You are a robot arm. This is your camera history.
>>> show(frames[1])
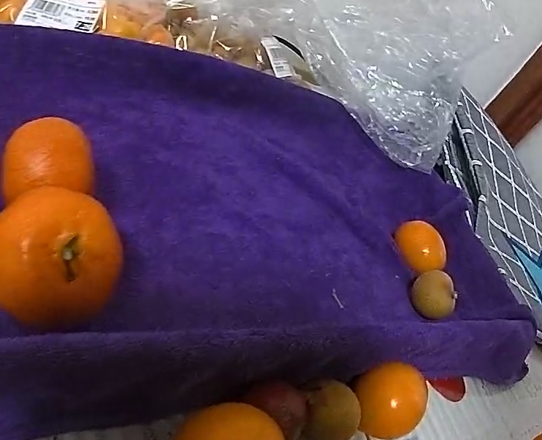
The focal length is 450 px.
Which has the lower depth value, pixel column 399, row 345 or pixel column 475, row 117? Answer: Pixel column 399, row 345.
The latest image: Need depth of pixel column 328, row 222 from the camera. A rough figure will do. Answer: 26cm.
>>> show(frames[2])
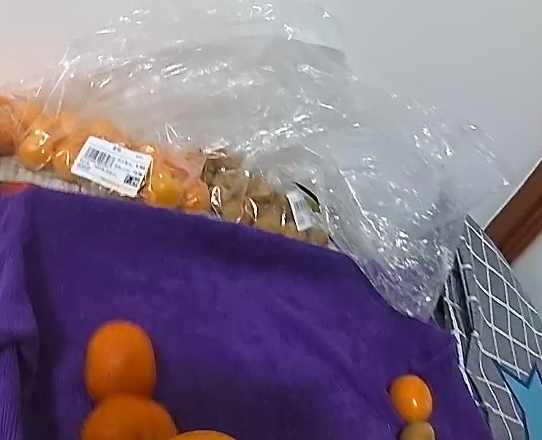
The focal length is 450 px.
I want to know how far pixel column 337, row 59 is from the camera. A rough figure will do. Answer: 46cm.
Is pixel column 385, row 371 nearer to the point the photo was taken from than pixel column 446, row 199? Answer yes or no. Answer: Yes.
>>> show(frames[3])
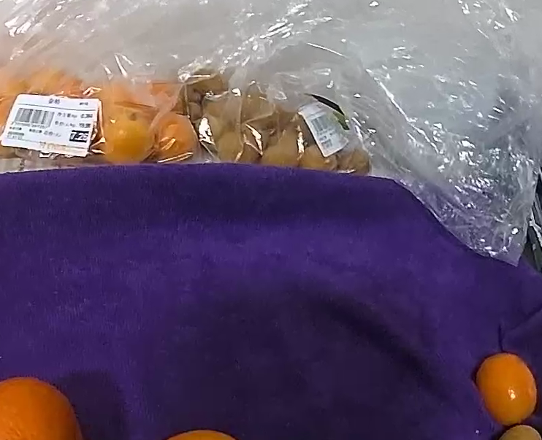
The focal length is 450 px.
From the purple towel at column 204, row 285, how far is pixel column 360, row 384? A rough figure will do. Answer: 8cm.
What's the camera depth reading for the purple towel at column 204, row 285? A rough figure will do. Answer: 20cm.
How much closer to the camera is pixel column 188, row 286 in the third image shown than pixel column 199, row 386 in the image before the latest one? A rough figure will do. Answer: 3cm.
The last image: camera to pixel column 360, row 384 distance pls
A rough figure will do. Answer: 18cm.
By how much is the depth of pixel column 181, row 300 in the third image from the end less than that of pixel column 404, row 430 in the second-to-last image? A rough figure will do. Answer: 11cm.
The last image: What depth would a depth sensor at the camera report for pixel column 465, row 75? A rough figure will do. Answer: 28cm.
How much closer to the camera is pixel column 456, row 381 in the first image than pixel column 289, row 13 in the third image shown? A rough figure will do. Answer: 6cm.
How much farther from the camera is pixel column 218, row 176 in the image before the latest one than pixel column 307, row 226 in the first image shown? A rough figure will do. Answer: 16cm.
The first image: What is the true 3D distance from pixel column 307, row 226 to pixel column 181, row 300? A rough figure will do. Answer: 10cm.
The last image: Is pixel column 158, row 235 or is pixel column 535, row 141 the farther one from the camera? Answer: Pixel column 535, row 141.
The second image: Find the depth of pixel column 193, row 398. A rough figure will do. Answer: 22cm.
